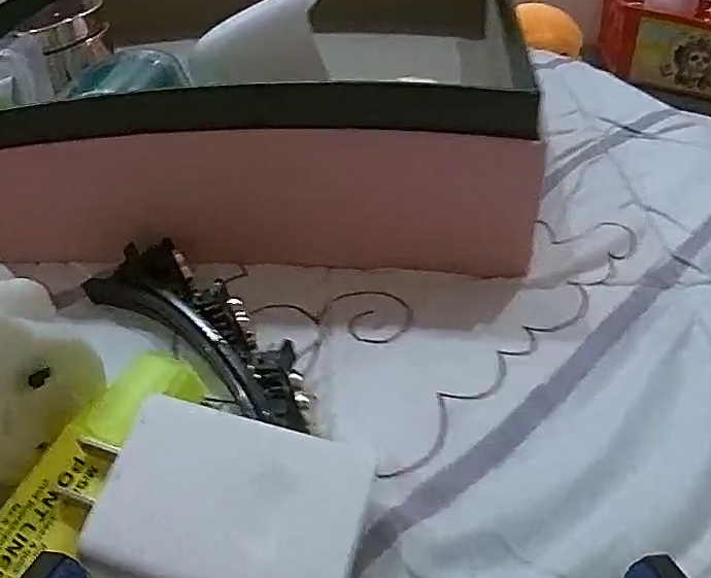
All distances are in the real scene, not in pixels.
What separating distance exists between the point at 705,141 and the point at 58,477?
282 millimetres

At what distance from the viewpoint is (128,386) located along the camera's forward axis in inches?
5.63

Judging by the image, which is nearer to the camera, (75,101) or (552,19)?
(75,101)

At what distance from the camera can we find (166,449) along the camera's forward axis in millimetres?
116

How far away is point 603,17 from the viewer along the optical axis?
117.7cm

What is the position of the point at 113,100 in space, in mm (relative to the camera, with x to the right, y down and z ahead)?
(-67, -55, 166)

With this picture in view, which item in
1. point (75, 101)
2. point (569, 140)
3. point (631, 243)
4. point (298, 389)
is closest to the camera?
point (298, 389)

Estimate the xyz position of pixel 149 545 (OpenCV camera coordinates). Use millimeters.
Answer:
(-37, 45, 103)

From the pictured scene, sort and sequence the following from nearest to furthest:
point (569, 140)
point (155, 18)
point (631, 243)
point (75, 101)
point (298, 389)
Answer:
1. point (298, 389)
2. point (75, 101)
3. point (631, 243)
4. point (569, 140)
5. point (155, 18)

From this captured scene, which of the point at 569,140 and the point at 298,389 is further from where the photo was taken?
the point at 569,140

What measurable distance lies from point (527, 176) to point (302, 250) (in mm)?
69

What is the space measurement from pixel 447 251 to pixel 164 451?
4.03 inches

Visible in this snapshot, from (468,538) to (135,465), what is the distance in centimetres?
6.9

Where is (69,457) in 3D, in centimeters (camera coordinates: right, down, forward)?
(-6.5, 3.6, 12.9)

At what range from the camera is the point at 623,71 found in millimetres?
1076

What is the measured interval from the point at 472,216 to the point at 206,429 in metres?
0.096

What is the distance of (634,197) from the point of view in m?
0.217

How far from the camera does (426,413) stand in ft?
0.486

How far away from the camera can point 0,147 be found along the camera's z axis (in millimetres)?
177

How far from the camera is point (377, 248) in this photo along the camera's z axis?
0.614ft

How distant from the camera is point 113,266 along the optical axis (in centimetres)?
20.1

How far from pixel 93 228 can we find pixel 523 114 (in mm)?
135

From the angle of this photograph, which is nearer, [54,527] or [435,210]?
[54,527]
